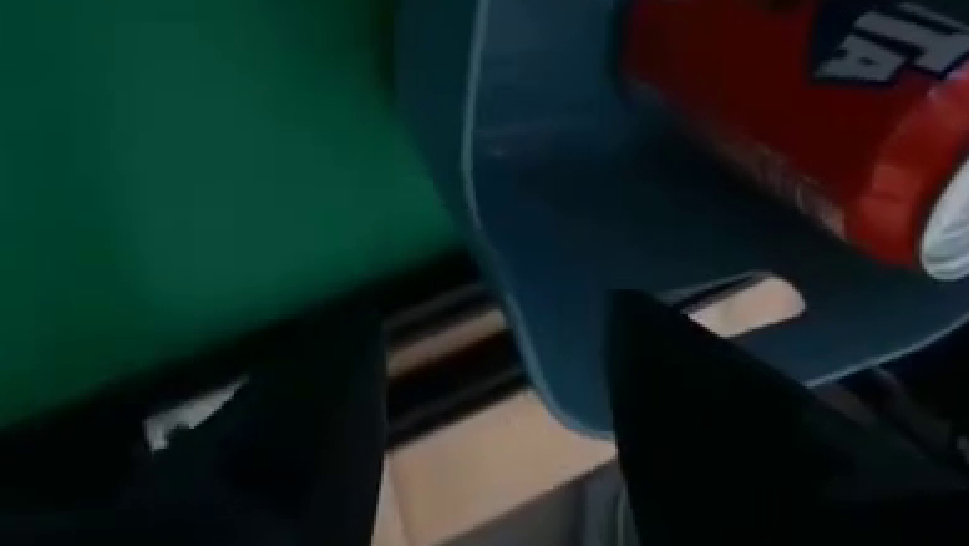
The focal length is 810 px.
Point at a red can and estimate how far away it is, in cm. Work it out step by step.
Position in the image: (900, 120)
Endpoints: (798, 208), (892, 1)
Span in the image = sqrt((892 - 798)**2 + (208 - 1)**2) = 227 px
True span ~ 6.0 cm
Depth = focal length * true span / span in the image = 810 * 6.0 / 227 = 21.4 cm
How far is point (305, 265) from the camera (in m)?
0.279
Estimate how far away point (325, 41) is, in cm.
24.1
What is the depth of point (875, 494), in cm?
5.6
